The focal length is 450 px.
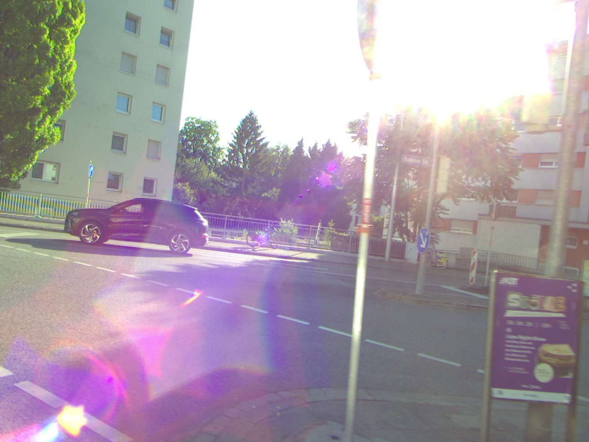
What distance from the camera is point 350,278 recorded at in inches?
554

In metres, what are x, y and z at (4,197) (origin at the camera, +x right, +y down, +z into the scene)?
(-14.38, -1.11, 21.88)

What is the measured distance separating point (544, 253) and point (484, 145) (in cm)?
1686

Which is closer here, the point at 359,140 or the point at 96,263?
the point at 96,263

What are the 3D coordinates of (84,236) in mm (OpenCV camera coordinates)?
(-6451, 469, 13614)

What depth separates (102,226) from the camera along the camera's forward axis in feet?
46.0

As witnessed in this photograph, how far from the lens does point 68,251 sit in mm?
11240

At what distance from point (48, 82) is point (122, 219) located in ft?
32.7

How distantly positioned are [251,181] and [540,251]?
4042 centimetres

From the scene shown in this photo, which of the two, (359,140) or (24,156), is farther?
(359,140)

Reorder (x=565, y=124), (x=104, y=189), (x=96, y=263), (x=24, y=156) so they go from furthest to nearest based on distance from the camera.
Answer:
1. (x=104, y=189)
2. (x=24, y=156)
3. (x=96, y=263)
4. (x=565, y=124)

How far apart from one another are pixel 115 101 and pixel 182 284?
2691 centimetres

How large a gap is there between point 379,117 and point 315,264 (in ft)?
54.1

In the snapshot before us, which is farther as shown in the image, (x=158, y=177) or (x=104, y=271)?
(x=158, y=177)

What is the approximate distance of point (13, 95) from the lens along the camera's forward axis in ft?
61.8

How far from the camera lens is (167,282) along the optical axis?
27.8ft

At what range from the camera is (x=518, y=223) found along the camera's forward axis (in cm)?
3491

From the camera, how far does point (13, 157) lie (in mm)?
20765

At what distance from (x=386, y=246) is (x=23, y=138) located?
1827 centimetres

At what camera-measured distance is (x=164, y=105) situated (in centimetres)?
3411

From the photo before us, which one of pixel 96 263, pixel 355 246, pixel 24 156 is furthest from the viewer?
pixel 355 246

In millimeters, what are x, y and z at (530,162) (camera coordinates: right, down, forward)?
(18564, -4405, 36216)

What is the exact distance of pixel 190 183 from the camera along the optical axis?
73543 mm
